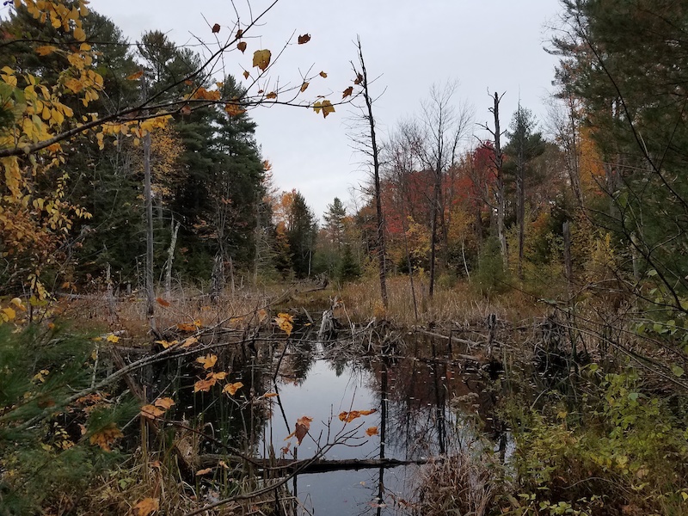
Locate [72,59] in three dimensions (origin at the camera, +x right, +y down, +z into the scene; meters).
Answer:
(-1.07, -0.78, 1.65)

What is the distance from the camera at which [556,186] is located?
24.2 m

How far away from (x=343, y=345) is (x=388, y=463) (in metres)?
4.56

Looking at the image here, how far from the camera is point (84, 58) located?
171 cm

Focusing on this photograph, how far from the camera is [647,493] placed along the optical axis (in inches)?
102

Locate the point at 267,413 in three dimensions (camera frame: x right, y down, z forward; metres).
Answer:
(-1.02, 2.09, 5.64)

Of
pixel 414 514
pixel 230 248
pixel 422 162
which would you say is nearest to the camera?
pixel 414 514

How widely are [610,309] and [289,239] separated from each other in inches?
962

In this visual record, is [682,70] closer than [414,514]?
No

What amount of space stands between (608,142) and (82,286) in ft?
41.9

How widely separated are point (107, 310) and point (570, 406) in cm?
881

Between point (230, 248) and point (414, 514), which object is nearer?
point (414, 514)

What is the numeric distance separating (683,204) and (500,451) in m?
3.22

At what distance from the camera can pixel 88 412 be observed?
3213 mm

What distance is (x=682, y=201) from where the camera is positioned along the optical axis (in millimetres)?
1737

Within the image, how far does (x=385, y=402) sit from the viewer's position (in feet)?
20.2

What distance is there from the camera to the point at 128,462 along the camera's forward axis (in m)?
3.62

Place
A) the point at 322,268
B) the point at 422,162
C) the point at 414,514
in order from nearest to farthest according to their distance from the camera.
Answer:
the point at 414,514 < the point at 422,162 < the point at 322,268

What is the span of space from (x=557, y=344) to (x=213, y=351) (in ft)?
19.5

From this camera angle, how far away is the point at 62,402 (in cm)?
111

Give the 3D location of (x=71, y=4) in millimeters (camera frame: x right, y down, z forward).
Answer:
(-1149, -1069, 1770)

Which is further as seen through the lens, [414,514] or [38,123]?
[414,514]

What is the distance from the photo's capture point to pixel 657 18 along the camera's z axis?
4.38 metres
